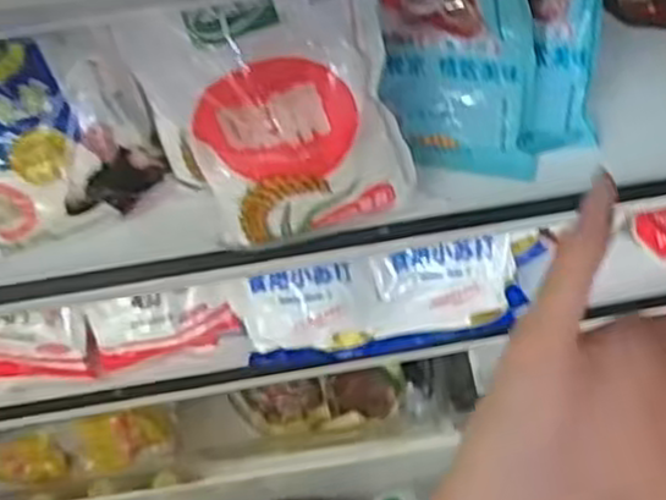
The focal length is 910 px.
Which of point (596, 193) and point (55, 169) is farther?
point (55, 169)

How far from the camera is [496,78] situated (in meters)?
0.584

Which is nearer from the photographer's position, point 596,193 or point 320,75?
point 596,193

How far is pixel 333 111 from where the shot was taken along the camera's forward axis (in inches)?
21.61

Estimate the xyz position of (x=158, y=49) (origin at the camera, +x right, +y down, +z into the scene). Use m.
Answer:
(-0.091, -0.110, 0.520)

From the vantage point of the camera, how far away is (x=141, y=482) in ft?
4.320

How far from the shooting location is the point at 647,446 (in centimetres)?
33.1

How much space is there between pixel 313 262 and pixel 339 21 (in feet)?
1.007

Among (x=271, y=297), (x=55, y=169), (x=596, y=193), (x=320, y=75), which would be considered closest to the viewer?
(x=596, y=193)

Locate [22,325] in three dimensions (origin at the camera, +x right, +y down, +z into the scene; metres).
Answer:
(-0.255, 0.063, 0.853)

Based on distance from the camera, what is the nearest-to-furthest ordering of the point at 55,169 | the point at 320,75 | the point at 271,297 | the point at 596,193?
the point at 596,193 < the point at 320,75 < the point at 55,169 < the point at 271,297

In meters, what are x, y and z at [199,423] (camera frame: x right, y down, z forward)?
(-0.151, 0.209, 1.178)

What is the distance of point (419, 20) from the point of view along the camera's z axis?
581mm

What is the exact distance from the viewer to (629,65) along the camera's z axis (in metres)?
0.630

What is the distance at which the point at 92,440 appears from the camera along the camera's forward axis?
1103 mm

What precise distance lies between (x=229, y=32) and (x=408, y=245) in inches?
12.22

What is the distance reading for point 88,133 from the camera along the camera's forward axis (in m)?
0.606

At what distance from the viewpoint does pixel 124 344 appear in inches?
33.99

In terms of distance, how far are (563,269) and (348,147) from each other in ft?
0.850

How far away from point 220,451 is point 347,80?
76.6cm

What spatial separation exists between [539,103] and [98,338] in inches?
18.15

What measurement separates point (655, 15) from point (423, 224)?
0.236 m

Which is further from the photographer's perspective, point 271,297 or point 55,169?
point 271,297
